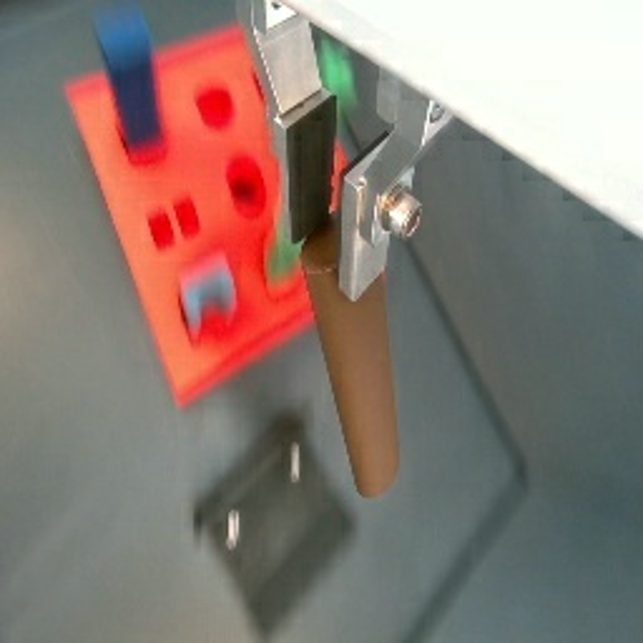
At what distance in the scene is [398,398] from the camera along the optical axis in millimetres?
450

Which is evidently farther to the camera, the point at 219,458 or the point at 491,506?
the point at 491,506

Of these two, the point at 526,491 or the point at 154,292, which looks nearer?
the point at 154,292

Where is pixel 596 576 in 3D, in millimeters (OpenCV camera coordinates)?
(295, 200, 407)

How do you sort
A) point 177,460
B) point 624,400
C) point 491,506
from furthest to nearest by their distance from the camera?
point 491,506
point 624,400
point 177,460

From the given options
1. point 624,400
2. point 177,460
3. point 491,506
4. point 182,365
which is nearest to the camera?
point 182,365

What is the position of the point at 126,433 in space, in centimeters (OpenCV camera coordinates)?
(-17.5, 7.8, 36.4)

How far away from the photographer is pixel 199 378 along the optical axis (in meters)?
0.343

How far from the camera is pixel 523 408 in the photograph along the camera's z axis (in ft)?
1.515

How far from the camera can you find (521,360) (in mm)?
451

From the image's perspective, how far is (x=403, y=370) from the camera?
17.98 inches

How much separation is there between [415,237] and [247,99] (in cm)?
22.5

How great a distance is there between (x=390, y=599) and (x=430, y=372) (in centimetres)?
19.2

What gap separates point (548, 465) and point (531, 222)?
0.720ft

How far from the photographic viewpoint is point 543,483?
1.536 feet

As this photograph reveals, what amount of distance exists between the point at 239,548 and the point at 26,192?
0.325 meters

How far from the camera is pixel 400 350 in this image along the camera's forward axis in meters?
0.460

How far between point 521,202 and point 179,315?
0.361 meters

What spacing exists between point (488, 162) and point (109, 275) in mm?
403

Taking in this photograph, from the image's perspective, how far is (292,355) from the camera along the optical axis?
1.380 feet

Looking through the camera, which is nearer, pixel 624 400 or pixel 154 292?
pixel 154 292

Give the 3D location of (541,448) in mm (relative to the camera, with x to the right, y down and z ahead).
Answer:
(271, 114, 463)

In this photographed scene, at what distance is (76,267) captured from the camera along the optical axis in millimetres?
371
